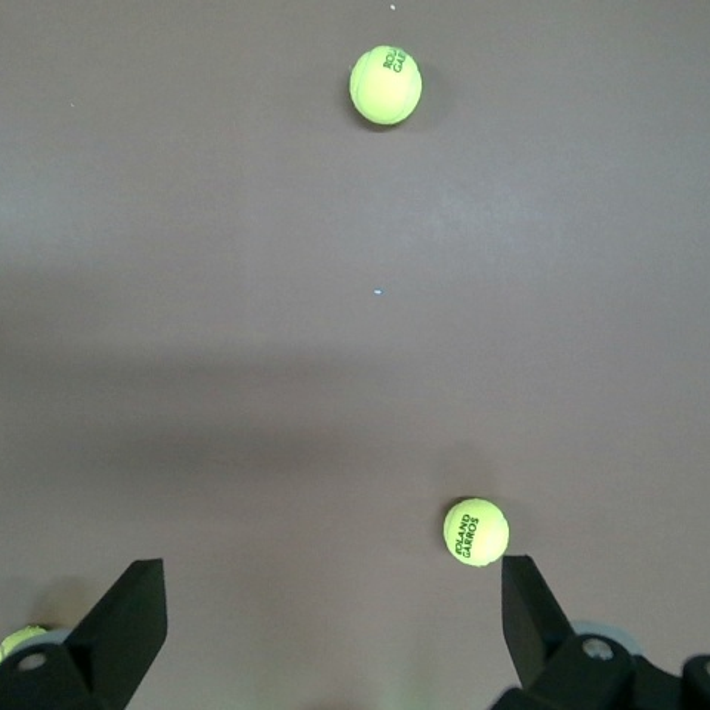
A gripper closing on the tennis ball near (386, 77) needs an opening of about 0.066 metres.
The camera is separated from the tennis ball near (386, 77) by 0.516 metres.
